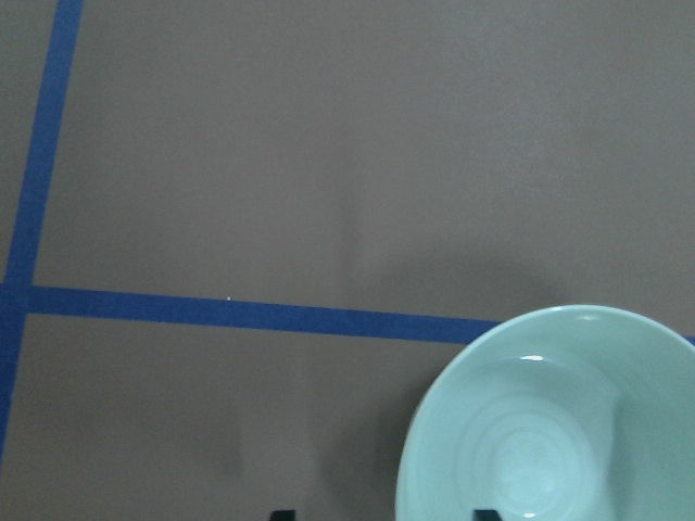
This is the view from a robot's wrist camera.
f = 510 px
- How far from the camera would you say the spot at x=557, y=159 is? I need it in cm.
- 21.2 centimeters
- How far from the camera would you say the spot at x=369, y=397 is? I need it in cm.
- 18.9 centimeters
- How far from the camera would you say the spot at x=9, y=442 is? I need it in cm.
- 17.4 centimeters
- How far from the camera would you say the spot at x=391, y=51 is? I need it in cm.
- 21.2 centimeters
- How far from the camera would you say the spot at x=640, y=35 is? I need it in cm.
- 22.7 centimeters
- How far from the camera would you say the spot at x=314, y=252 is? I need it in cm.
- 19.5 centimeters
